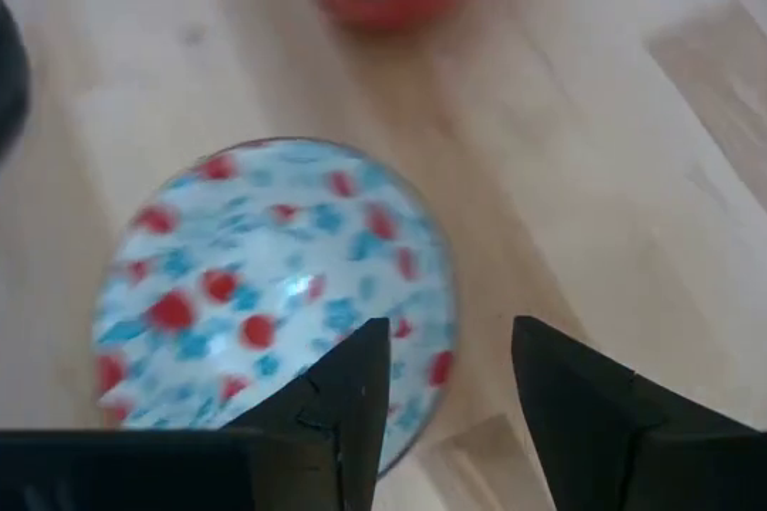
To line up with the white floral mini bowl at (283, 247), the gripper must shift left.
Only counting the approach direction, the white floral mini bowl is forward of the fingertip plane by 0.08 m.
